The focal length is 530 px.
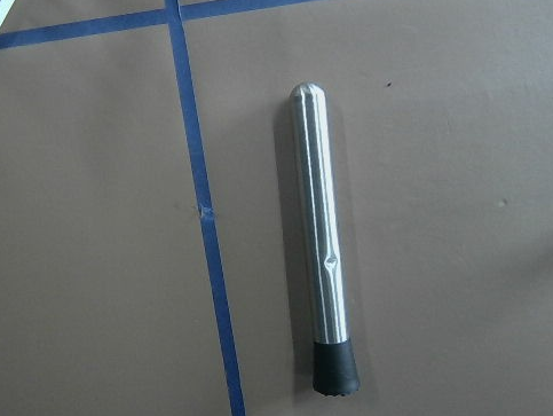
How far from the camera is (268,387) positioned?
1.256ft

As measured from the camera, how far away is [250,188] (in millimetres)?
364

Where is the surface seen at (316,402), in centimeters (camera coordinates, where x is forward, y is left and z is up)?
(38.7, -2.8, -13.9)

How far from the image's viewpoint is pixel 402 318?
384mm

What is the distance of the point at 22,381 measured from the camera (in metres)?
0.368

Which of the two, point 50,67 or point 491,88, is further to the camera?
point 491,88

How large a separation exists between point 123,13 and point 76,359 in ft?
0.785

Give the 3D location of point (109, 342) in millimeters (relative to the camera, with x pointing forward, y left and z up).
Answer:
(370, 117, -94)

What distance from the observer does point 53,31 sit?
341 millimetres

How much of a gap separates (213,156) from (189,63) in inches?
2.51

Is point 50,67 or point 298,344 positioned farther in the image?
point 298,344

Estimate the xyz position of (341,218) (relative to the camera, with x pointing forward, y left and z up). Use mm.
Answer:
(372, -45, -7)

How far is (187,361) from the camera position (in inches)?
14.80

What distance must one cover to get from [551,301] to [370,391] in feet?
0.468

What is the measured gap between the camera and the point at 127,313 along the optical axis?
368 mm

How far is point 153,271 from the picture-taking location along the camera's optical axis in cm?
36.6

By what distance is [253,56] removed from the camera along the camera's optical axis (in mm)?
353

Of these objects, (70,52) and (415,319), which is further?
(415,319)

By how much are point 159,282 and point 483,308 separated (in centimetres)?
22.9

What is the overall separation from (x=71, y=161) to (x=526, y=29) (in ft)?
1.045

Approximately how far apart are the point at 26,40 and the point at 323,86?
0.653ft
